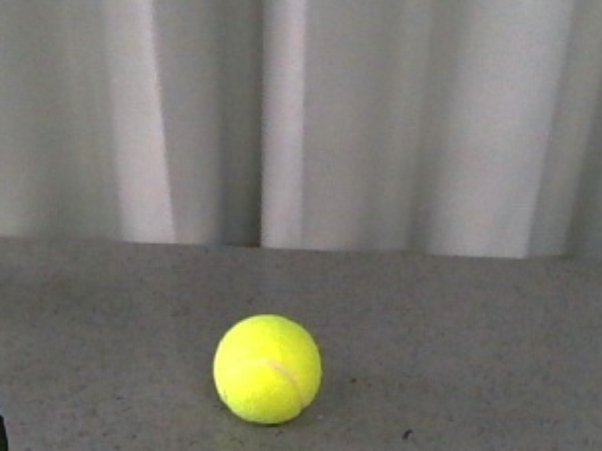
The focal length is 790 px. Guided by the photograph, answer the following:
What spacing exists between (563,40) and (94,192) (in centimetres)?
41.7

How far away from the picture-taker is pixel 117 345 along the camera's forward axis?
1.860 feet

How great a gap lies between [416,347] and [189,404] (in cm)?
17.7

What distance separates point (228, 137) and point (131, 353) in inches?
8.55

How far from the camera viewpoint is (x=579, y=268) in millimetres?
704

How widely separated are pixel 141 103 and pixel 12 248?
0.180 m

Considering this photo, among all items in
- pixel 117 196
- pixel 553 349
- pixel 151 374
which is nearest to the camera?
pixel 151 374

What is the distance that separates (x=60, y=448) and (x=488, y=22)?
1.432 ft

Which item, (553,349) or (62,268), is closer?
(553,349)

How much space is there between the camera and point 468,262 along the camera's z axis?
703mm

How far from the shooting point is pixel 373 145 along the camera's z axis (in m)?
0.678

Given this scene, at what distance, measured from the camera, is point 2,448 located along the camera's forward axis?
0.315 ft

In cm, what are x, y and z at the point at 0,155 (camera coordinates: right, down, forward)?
(-25.9, -6.1, 66.8)

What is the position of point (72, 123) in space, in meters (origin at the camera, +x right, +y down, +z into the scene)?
(-0.201, -0.090, 0.687)

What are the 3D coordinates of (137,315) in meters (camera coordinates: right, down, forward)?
(-0.127, 0.070, 0.603)

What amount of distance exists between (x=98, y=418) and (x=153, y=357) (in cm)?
7.2

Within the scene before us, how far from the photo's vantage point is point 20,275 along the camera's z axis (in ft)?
2.118

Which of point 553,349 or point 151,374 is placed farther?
point 553,349

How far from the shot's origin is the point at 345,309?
0.627 meters

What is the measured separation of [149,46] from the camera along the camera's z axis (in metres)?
0.606

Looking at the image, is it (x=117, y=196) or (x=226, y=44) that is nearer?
(x=226, y=44)

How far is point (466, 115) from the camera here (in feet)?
2.164

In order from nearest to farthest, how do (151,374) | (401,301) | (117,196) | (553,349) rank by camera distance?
(151,374) → (553,349) → (401,301) → (117,196)
